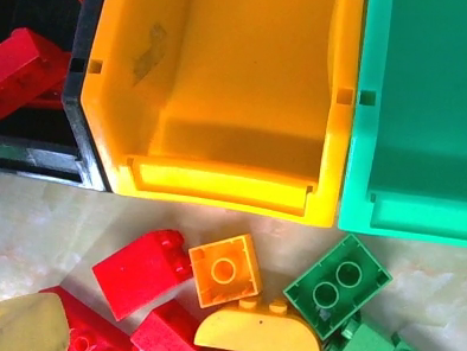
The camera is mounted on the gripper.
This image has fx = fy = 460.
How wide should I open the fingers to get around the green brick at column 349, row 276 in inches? Around 1.2 inches across.
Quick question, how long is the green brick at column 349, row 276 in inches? About 1.9 inches, I think.
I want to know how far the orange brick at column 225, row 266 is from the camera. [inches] The orange brick at column 225, row 266 sits about 9.8 inches away.
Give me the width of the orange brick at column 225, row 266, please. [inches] Around 1.3 inches, I'd say.
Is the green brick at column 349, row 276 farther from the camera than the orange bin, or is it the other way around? The orange bin is further away.
